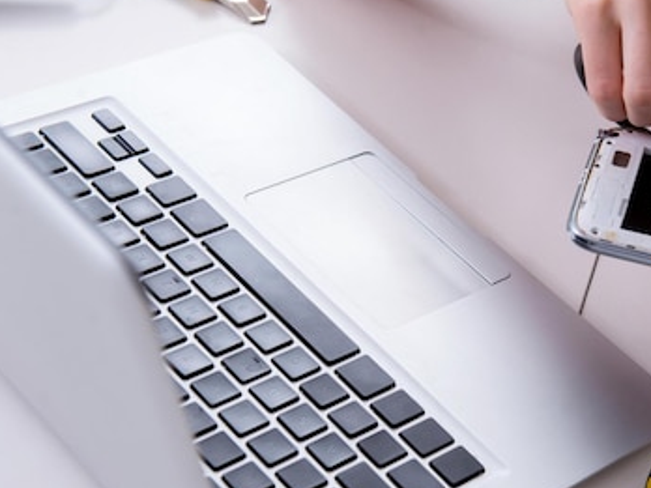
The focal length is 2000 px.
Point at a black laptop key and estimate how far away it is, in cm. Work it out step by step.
Pixel: (281, 296)
Edge pixels: (216, 234), (347, 358)
Size in the image = sqrt((347 - 216)^2 + (358 - 234)^2) = 180 px
True size: about 7.0 cm
Depth = focal length * true size / size in the image = 2000 * 7.0 / 180 = 77.8 cm
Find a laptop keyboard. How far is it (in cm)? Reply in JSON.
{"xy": [255, 363], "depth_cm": 74.5}
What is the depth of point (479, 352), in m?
0.775
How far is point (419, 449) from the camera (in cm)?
72.7
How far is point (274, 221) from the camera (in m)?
0.814
